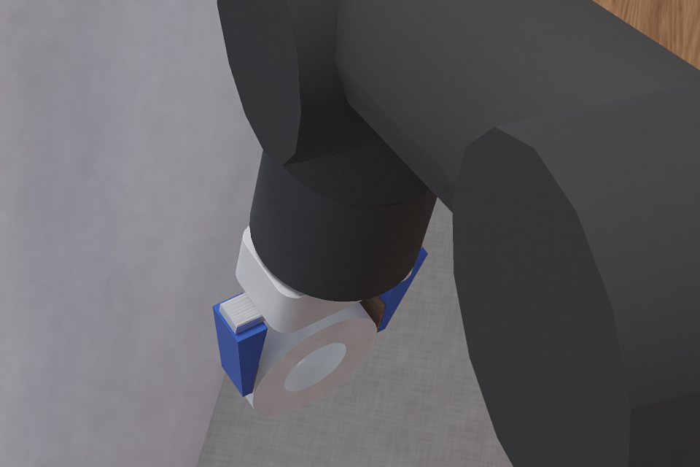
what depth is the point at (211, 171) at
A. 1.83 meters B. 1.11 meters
A. 1.83 meters
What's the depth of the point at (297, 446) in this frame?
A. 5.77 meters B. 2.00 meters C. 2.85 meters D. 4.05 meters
B. 2.00 meters
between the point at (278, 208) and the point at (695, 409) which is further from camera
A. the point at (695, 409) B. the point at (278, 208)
B. the point at (278, 208)
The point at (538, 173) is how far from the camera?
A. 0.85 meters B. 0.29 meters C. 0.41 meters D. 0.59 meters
C. 0.41 meters
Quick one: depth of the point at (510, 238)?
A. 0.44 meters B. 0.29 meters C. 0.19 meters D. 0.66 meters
A. 0.44 meters
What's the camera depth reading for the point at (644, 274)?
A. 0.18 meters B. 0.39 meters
B. 0.39 meters
